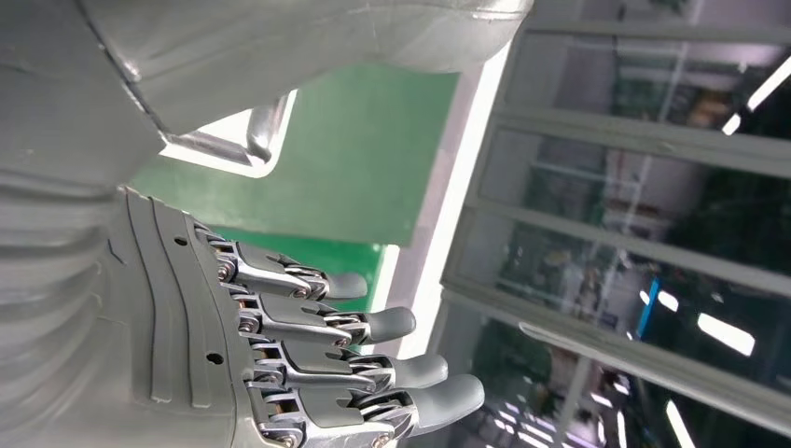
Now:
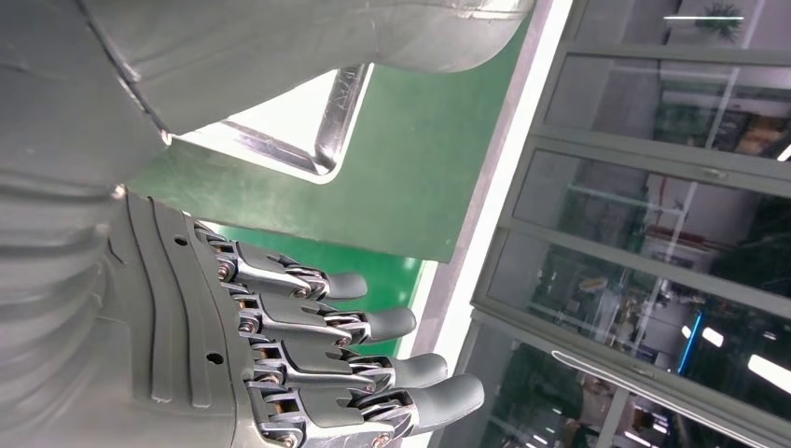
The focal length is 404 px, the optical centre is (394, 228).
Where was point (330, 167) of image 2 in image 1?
[266, 158]
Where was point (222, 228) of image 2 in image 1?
hidden
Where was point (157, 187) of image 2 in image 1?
hidden
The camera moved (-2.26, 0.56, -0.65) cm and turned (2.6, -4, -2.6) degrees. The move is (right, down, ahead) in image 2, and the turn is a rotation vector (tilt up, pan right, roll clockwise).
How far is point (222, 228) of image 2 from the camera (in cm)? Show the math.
Same point in image 1: hidden, so can't triangulate
Depth ≈ 37.0 cm
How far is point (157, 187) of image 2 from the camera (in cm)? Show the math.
Same point in image 1: hidden, so can't triangulate
Depth ≈ 30.8 cm
